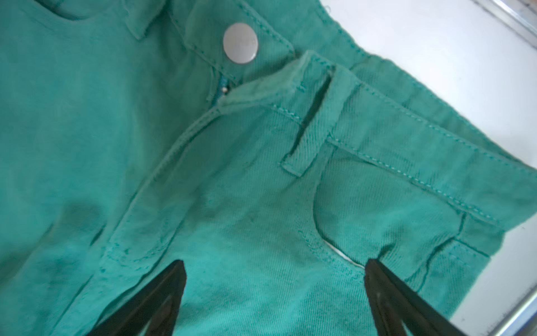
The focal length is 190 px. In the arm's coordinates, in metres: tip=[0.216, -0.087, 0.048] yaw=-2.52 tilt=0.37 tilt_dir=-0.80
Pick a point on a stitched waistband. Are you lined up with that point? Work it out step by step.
Stitched waistband: at (421, 116)
Where the gripper would land: (274, 239)
Gap right in the picture ≈ 0.087 m
Gap up in the picture ≈ 0.074 m
Picture right, in the arm's axes = (cos(yaw), sin(yaw)) = (cos(-2.52), sin(-2.52)) = (-0.813, -0.582)
Picture up, in the arm's axes = (-sin(yaw), cos(yaw)) = (0.582, -0.813)
Move = gap right × picture right + gap up × picture up = 0.087 × (-0.813, -0.582) + 0.074 × (0.582, -0.813) = (-0.028, -0.111) m
New position = tip + move = (0.216, -0.087) + (-0.028, -0.111) = (0.188, -0.198) m
Length of the move = √((-0.028)² + (-0.111)²) = 0.114 m
Lined up (within 0.02 m)? 0.114 ≥ 0.02, so no
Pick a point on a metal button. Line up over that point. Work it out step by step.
Metal button: at (240, 42)
Where the gripper would land: (274, 239)
Gap right in the picture ≈ -0.017 m
Gap up in the picture ≈ 0.109 m
Picture right, in the arm's axes = (cos(yaw), sin(yaw)) = (cos(-2.52), sin(-2.52)) = (-0.813, -0.582)
Picture up, in the arm's axes = (-sin(yaw), cos(yaw)) = (0.582, -0.813)
Move = gap right × picture right + gap up × picture up = -0.017 × (-0.813, -0.582) + 0.109 × (0.582, -0.813) = (0.077, -0.079) m
New position = tip + move = (0.216, -0.087) + (0.077, -0.079) = (0.293, -0.166) m
Length of the move = √(0.077² + (-0.079)²) = 0.110 m
Already lined up (within 0.02 m)? 0.110 ≥ 0.02, so no
